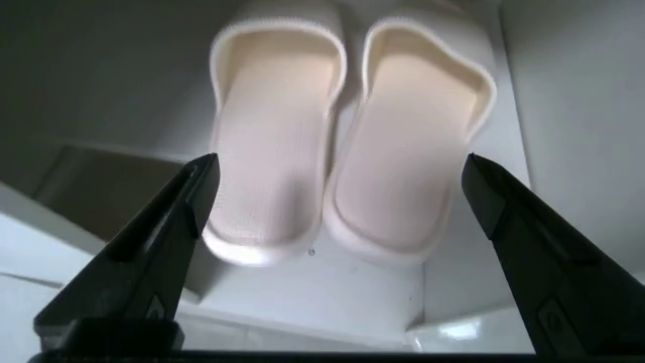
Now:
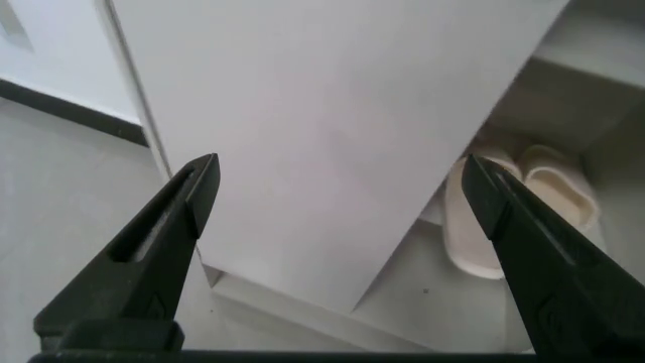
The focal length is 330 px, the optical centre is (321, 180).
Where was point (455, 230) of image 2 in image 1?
[240, 168]
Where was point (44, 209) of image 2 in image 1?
out of view
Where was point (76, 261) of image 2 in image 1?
out of view
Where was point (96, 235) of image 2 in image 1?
out of view
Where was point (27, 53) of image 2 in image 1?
out of view
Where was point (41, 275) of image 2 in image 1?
out of view
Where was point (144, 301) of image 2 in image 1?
on the gripper
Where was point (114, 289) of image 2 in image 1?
on the gripper
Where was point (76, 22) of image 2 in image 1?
out of view
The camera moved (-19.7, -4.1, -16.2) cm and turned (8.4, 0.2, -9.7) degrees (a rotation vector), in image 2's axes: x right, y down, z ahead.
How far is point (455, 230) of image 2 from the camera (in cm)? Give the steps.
Same point in image 1: (240, 168)
Lens distortion: small
Without the rotation = (240, 168) rotated by (-8.4, -0.2, 9.7) degrees = (238, 203)
Disparity in x = 238 - 455 = -217 px
Pixels from centre = 238 - 321 = -83 px
Depth = (focal length × move right - pixels from centre × move ahead) / disparity = (330 × (-19.7) - (-83) × (-16.2)) / (-217) = (-6501 - 1344.6) / (-217) = -7845.6 / (-217) = 36.2 cm
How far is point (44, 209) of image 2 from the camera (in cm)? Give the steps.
Same point in image 1: out of view, so can't triangulate
Depth ≈ 70.5 cm
